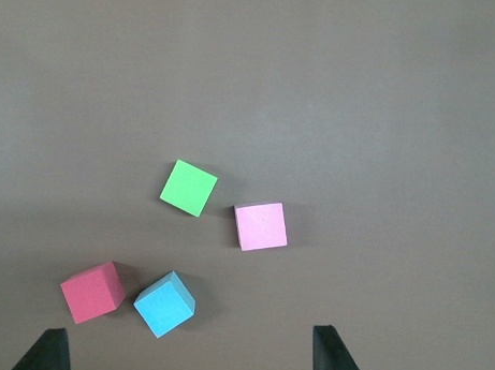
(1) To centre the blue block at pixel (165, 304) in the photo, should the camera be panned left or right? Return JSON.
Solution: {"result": "left"}
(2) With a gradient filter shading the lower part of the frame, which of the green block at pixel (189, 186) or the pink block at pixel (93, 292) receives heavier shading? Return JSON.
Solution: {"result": "the pink block"}
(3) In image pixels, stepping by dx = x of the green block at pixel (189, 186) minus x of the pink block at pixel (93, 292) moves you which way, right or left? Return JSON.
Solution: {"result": "right"}
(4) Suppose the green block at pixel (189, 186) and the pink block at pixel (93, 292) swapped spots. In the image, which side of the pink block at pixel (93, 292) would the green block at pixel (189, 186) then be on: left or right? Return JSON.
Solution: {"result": "left"}
